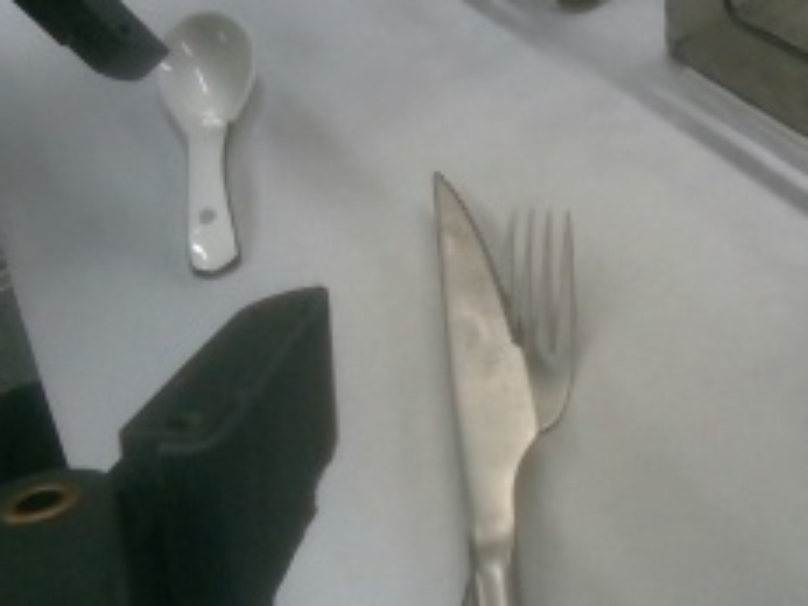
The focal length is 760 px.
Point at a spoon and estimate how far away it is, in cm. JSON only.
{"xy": [208, 64], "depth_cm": 31.6}
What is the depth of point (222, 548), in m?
0.068
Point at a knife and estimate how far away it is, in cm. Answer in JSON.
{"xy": [487, 362], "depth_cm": 20.0}
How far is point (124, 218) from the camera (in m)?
0.282
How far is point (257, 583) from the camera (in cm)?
7.6
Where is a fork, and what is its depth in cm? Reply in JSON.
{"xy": [540, 267], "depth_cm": 23.7}
